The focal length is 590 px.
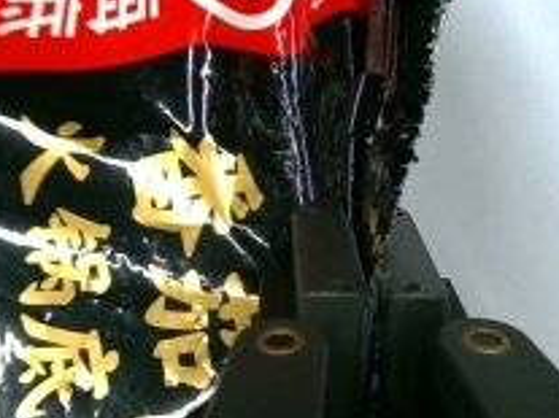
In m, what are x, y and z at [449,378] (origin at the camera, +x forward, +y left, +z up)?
(0.065, -0.019, -0.019)

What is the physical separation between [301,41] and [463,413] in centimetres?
8.5

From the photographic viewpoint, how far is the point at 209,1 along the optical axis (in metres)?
0.126

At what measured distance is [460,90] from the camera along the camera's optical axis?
0.548 ft

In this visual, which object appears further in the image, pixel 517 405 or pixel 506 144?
pixel 506 144

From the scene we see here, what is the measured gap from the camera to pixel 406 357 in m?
0.077

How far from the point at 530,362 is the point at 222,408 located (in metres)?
0.034

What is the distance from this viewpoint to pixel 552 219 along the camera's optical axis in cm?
15.4

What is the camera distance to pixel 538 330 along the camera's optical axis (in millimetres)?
145

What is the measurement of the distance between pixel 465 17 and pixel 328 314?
0.431ft

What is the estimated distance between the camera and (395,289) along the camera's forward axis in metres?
0.078

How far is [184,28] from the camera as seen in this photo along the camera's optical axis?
0.125 metres

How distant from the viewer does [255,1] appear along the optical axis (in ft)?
0.412

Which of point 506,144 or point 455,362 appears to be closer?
point 455,362

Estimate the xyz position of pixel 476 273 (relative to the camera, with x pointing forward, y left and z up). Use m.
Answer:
(0.150, -0.051, -0.017)
